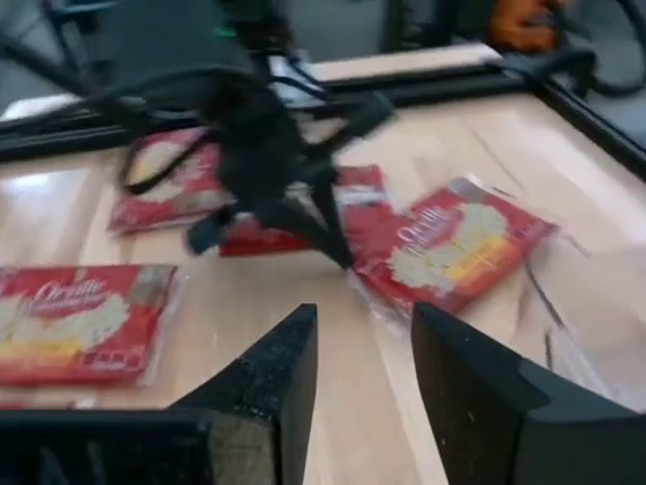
**Question:** Which way and how far, on each of its three axes, should the hand travel to reach the red popcorn bag at (54, 325)?
**Answer:** Left: 201mm, down: 107mm and forward: 174mm.

**Question:** I want to know the distance between the gripper fingertips and the packet at (189, 196).
**Answer:** Around 341mm.

